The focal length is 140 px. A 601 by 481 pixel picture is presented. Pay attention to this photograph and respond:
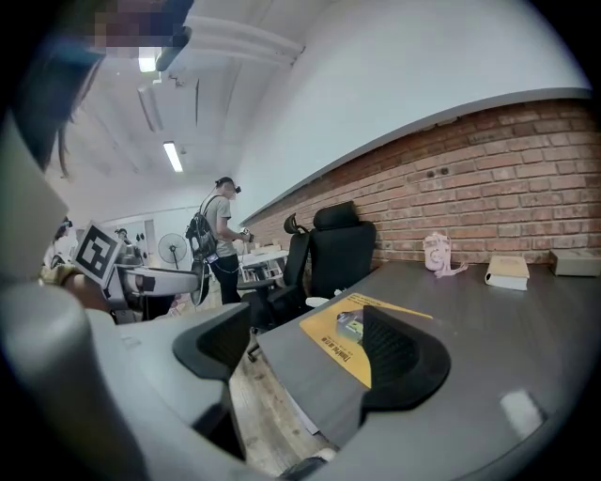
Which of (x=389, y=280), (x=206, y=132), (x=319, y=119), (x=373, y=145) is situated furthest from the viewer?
(x=206, y=132)

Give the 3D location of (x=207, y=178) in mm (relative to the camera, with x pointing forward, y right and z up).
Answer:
(3558, -2849, 1722)

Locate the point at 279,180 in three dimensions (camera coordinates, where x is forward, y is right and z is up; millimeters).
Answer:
(1489, -265, 609)

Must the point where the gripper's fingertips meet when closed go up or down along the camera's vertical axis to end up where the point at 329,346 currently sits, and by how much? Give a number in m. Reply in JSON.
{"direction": "down", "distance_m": 0.200}

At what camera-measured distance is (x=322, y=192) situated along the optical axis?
3.861ft

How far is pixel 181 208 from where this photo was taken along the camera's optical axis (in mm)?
3140

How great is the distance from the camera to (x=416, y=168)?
0.576 metres

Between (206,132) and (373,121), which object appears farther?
(206,132)

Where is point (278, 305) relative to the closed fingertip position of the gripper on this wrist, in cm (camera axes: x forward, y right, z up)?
(80.8, -16.6, -42.7)

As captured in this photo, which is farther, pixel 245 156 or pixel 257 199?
pixel 245 156

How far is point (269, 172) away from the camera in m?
1.678

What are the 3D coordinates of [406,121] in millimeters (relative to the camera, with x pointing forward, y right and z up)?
(450, 461, 516)

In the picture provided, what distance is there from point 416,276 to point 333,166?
839 mm

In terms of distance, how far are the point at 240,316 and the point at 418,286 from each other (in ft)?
1.975

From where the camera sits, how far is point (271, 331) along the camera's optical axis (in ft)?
1.183

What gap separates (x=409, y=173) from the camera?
61.0 centimetres

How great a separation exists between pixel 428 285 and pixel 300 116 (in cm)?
144.6

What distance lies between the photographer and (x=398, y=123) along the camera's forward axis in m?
0.479

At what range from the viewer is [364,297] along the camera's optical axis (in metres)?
0.460

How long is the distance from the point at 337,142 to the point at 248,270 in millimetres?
1375

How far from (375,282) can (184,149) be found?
403.0 cm

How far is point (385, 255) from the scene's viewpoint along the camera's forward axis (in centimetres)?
80.5

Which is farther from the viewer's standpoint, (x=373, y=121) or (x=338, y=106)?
(x=338, y=106)

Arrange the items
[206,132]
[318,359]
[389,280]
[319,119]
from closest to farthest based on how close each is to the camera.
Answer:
[318,359], [389,280], [319,119], [206,132]

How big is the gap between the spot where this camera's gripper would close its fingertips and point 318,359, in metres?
0.250

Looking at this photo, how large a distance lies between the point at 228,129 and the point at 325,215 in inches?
108.56

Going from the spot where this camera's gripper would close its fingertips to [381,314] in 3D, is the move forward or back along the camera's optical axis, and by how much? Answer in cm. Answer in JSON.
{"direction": "back", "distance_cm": 3.8}
